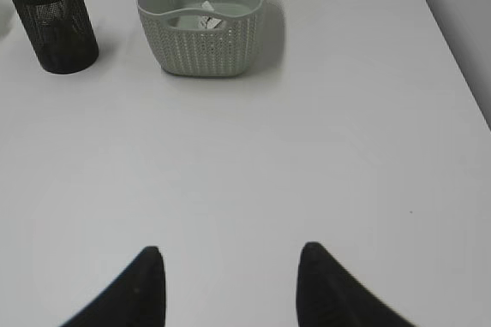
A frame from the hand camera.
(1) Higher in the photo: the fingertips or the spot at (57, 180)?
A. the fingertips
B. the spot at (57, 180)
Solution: B
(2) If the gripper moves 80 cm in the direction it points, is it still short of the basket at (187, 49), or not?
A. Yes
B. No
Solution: B
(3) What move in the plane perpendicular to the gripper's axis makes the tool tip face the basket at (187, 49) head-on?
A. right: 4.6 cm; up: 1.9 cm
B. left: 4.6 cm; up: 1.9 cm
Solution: B
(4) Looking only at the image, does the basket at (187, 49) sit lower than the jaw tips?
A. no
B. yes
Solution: A
